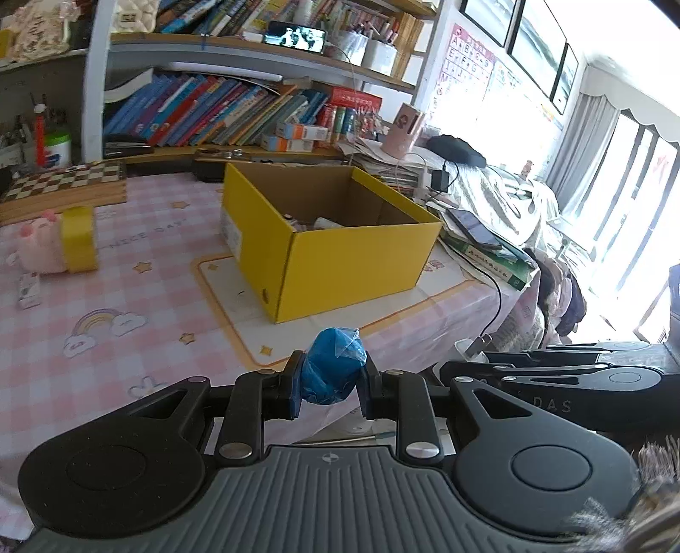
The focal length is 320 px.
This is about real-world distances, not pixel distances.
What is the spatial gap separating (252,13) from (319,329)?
30.63 inches

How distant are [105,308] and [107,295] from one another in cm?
2.2

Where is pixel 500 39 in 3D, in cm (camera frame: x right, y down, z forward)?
(102.0, -144.3, 125.5)

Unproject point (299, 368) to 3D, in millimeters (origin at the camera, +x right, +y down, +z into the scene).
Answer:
(-11, 33, 121)

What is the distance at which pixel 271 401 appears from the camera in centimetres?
9.5

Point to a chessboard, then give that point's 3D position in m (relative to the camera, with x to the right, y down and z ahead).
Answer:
[63, 185], at (-0.488, -0.179, 0.412)

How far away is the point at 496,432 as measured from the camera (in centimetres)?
6.1

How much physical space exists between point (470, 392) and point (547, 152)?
3592 mm

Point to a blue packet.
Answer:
(334, 370)

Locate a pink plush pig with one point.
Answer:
(41,247)

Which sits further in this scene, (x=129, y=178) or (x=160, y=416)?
(x=129, y=178)

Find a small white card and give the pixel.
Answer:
[29,291]

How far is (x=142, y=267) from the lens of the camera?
1.219 ft

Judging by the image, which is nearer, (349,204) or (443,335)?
(443,335)

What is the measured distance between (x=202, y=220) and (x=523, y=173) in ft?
8.649

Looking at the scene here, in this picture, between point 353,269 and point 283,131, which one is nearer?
point 353,269

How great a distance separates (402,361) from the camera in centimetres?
44.5

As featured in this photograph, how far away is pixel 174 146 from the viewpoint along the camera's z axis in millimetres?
689

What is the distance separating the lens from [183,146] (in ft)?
2.310

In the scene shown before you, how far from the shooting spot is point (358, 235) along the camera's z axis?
33.7 cm

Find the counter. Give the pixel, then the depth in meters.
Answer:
(140, 298), 0.330 meters

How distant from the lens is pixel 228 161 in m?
0.626
